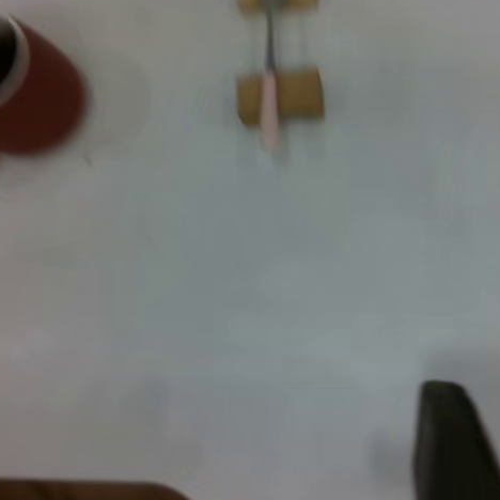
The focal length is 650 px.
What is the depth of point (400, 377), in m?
0.438
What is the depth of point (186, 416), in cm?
45.4
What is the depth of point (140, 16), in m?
0.535
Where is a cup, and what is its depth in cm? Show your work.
Position in the image: (12, 91)
Endpoints: (12, 17), (12, 153)
Apparent size = 153 - 17 = 136 px
Physical size ≈ 9.9 cm
Depth = focal length · physical size / apparent size = 650 · 9.9 / 136 = 47.3 cm
